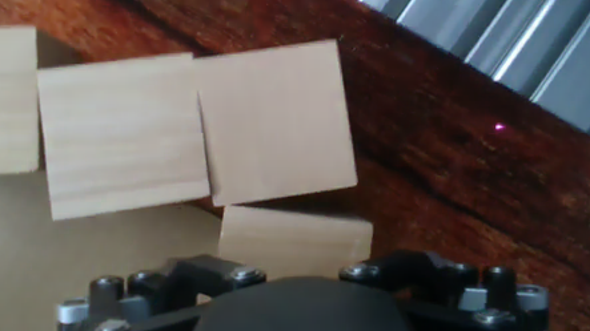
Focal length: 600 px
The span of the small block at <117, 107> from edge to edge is 59 millimetres.
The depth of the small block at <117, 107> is 235 millimetres.
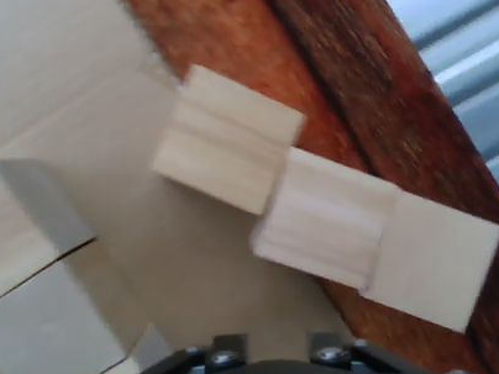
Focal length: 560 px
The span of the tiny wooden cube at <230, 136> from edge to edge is 59 millimetres.
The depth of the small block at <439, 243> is 294 millimetres.
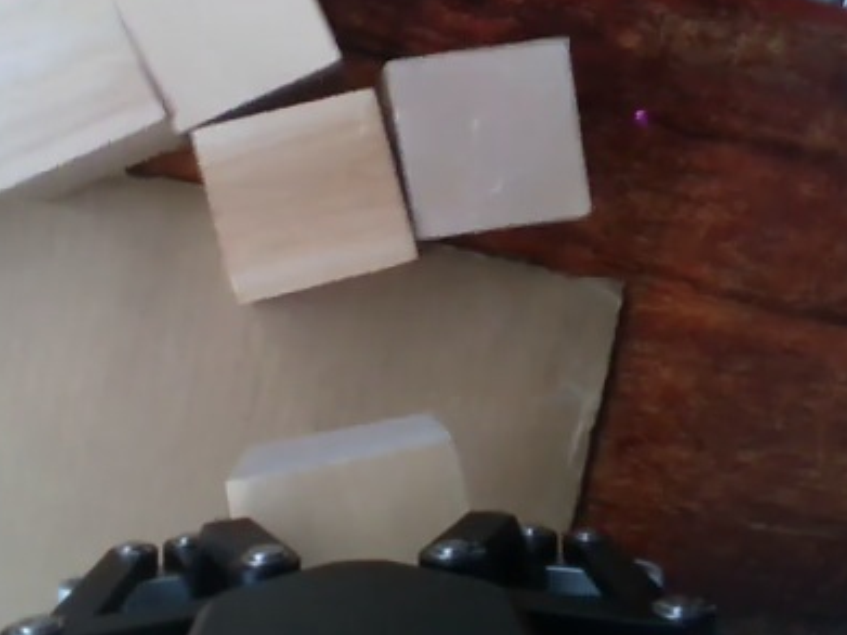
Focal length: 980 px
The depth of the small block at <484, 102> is 319 millimetres.
